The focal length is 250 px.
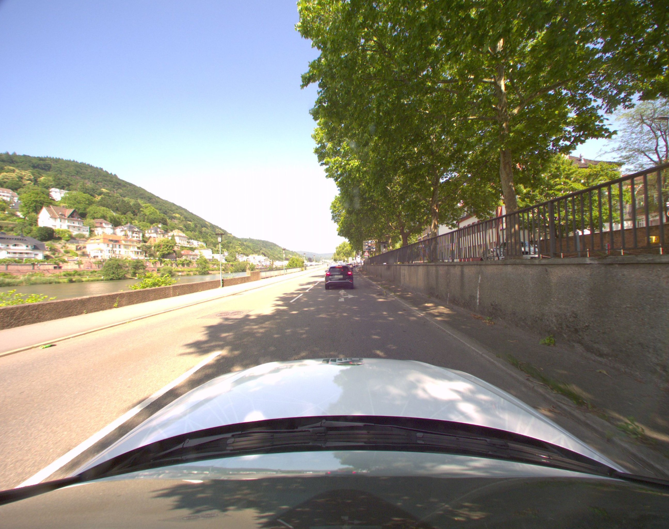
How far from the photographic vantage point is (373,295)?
11.8m

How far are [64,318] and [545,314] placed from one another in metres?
13.6

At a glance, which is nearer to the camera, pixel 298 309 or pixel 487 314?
pixel 487 314

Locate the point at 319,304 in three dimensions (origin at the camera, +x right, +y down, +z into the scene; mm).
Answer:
(-766, 1556, 9559)

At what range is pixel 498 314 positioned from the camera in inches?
221

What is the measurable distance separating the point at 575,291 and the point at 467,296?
334 centimetres

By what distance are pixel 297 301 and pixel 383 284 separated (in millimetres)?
7822

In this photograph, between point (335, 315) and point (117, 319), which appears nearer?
point (335, 315)

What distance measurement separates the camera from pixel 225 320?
23.6 ft

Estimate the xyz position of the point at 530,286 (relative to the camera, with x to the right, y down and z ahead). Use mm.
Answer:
(3546, 434, 4653)

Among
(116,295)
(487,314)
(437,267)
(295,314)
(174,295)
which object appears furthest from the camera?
(174,295)

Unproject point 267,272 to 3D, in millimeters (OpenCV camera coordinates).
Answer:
(-9331, 1236, 32383)

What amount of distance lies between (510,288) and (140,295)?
14735 mm

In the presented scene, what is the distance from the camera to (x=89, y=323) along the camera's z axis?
24.7ft

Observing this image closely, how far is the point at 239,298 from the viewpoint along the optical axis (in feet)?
41.4

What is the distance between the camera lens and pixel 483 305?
20.4 feet

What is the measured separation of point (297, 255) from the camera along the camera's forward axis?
58993 mm

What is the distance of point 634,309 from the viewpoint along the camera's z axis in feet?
9.76

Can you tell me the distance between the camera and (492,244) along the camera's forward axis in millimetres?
5991

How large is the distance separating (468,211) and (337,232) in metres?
18.5

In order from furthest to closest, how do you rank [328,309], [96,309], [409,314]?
1. [96,309]
2. [328,309]
3. [409,314]

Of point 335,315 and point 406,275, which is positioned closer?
point 335,315

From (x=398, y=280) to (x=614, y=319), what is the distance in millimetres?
12810
